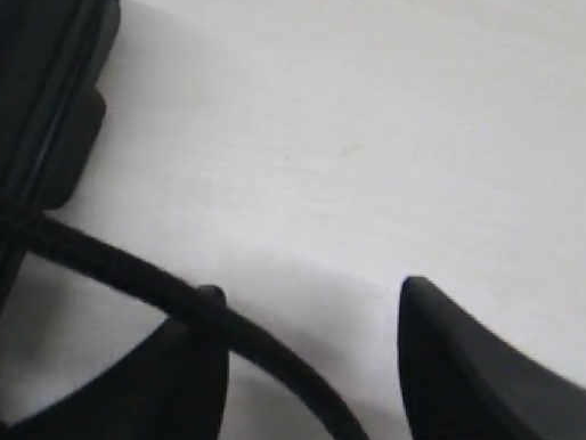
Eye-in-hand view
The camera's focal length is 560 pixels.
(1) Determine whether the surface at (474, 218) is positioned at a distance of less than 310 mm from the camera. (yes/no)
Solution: Yes
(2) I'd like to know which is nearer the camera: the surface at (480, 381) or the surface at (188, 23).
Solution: The surface at (480, 381)
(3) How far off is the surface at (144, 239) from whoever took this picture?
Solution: 150 mm
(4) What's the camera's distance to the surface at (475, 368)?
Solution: 80 mm
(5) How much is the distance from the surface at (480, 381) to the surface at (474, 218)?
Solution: 96 mm
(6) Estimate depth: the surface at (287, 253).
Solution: 155 mm
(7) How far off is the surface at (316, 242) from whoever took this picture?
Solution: 157 mm
